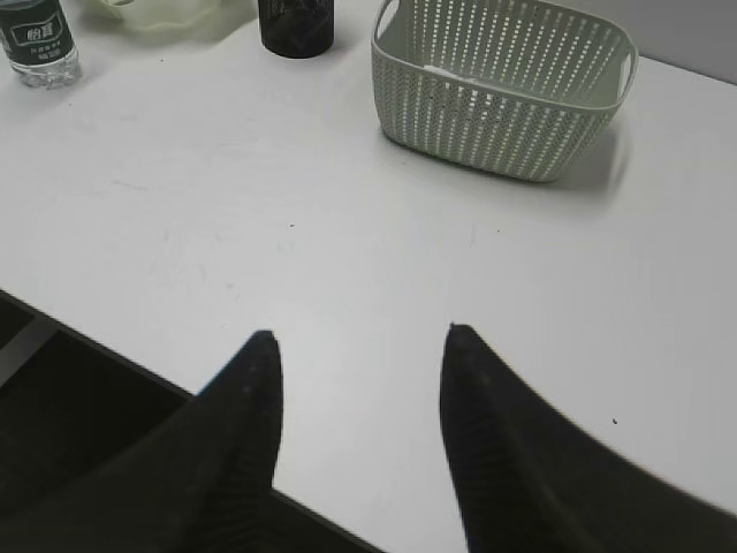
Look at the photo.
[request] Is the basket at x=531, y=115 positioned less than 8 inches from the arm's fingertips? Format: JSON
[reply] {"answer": false}
